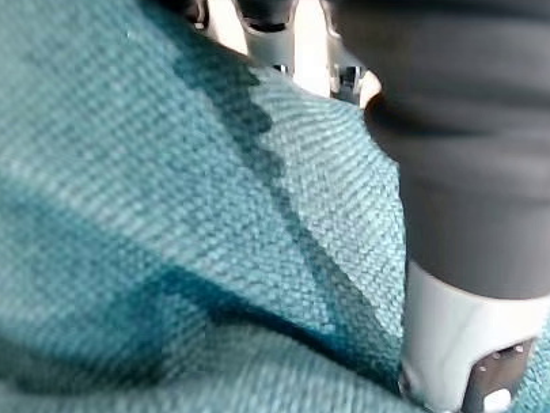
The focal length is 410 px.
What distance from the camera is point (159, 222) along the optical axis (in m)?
0.092

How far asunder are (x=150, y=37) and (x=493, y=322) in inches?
3.49

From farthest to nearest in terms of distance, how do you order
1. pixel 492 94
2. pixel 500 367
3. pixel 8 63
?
pixel 8 63 > pixel 500 367 > pixel 492 94

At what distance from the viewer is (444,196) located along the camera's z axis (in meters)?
0.058

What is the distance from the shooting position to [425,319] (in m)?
0.072

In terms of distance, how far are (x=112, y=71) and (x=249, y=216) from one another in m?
0.040

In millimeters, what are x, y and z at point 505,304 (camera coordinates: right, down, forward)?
(39, 16, 63)

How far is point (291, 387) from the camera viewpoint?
80 mm

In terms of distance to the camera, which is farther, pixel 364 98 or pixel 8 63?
pixel 364 98

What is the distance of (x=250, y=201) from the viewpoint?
95 mm

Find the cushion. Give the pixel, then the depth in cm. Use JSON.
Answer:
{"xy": [174, 302], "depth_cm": 9.4}

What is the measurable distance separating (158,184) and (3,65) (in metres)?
0.036

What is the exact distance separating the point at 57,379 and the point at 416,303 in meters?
0.076

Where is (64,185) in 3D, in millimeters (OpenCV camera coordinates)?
(-41, -4, 90)

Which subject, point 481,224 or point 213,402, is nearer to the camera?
point 481,224

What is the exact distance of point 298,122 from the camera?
0.103m

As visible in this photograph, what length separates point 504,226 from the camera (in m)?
0.056

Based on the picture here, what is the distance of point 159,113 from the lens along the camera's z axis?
0.308 feet
